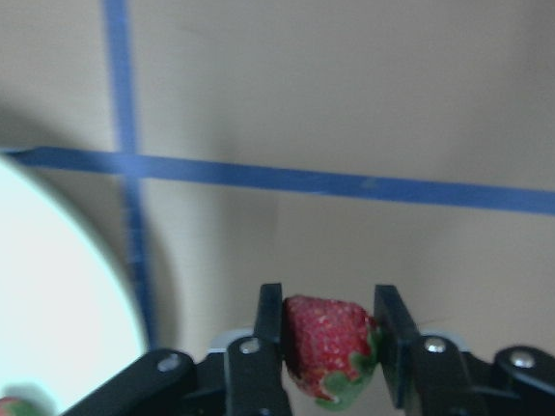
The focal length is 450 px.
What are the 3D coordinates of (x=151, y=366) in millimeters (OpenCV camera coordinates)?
(-29, 37, 107)

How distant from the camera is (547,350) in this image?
0.192 meters

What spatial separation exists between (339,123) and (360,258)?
58mm

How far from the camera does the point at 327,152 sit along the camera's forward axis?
17.6 cm

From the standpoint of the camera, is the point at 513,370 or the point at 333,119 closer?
the point at 513,370

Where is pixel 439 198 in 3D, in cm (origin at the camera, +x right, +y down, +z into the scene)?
(6.4, -0.4, 17.5)

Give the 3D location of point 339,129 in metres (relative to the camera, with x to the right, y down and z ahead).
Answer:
(0.024, -0.030, 0.172)

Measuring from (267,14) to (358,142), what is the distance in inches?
2.24

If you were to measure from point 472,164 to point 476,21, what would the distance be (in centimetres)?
5.1

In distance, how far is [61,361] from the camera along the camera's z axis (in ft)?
0.751

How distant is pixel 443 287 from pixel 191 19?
146 mm

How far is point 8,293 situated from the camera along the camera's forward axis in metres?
0.219

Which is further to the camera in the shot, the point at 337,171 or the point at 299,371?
the point at 337,171

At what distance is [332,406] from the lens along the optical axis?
5.19 inches

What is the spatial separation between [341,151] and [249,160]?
3.7cm

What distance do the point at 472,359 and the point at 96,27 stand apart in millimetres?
169

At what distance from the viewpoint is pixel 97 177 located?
19.4cm

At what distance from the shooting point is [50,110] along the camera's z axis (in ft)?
0.612

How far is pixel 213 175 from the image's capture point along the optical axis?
186mm

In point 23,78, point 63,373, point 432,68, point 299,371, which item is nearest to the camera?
point 299,371

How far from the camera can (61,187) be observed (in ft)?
0.651

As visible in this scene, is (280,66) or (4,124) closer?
(280,66)

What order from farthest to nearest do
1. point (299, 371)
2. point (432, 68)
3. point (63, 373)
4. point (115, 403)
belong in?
point (63, 373) > point (432, 68) > point (299, 371) > point (115, 403)
